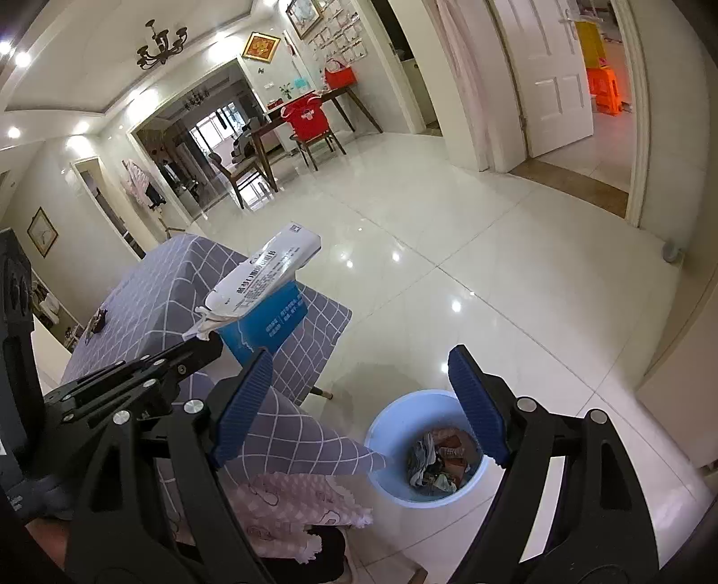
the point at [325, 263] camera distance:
57.3 inches
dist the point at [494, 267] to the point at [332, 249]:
34.5 inches
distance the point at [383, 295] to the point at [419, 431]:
23.8 inches
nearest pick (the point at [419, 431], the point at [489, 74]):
The point at [419, 431]
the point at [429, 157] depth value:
76.6 inches
